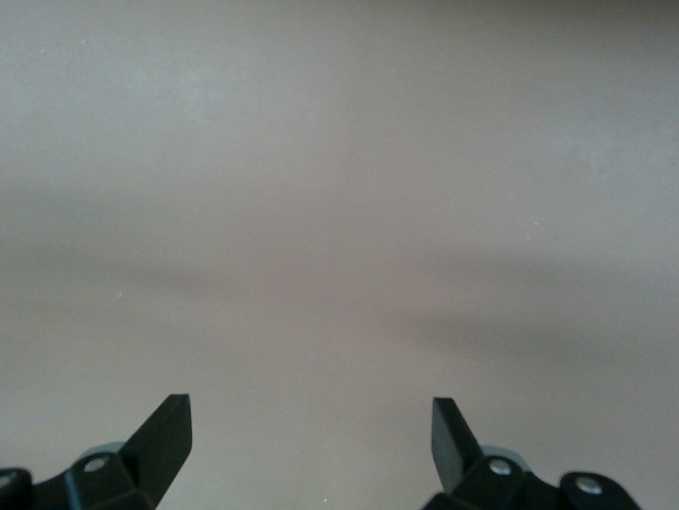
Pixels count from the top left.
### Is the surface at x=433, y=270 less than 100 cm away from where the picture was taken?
yes

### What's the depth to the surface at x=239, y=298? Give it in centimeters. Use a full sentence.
Along the camera's viewing axis, the surface at x=239, y=298 is 54.4 cm out.

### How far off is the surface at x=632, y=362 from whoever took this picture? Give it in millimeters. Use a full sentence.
Measured from the camera, the surface at x=632, y=362 is 521 mm away.

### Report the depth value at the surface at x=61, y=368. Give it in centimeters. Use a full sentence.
Seen from the camera, the surface at x=61, y=368 lies at a depth of 58.7 cm.

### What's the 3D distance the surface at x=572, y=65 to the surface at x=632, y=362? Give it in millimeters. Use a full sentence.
The straight-line distance between the surface at x=572, y=65 and the surface at x=632, y=362 is 374 mm.

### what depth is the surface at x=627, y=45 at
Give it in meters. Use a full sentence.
Along the camera's viewing axis, the surface at x=627, y=45 is 0.446 m out.

